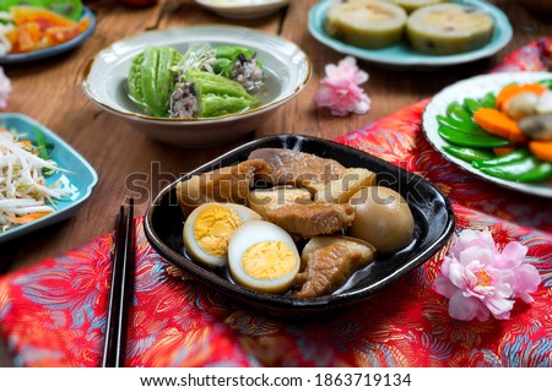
The breadth of the pair of chopsticks @ column 120, row 290 is about 15mm.
The depth of the sliced meat piece @ column 298, row 168 is 733mm.
Measured end to end, the sliced meat piece @ column 298, row 168 is approximately 75mm.
The true length of the black square plate @ column 363, row 279, not its pixel size, is 230mm.
